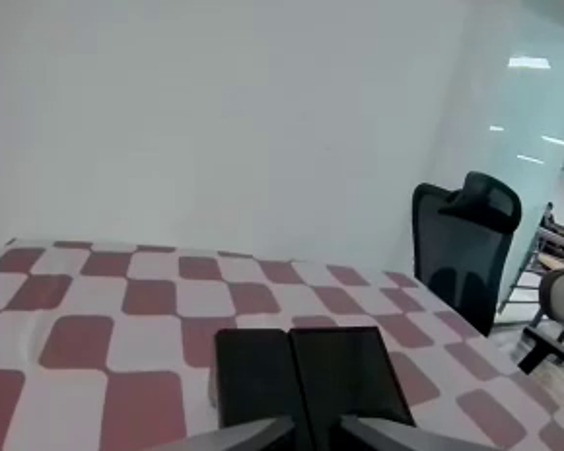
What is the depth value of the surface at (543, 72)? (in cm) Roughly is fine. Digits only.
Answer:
118
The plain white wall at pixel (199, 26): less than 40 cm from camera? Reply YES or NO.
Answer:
NO
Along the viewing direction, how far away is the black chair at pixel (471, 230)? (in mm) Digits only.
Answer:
943
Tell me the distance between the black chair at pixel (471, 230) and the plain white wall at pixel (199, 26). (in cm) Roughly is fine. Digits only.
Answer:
114
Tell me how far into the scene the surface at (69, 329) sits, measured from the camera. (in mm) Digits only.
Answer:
258
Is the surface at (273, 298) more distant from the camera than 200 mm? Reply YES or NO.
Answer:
YES
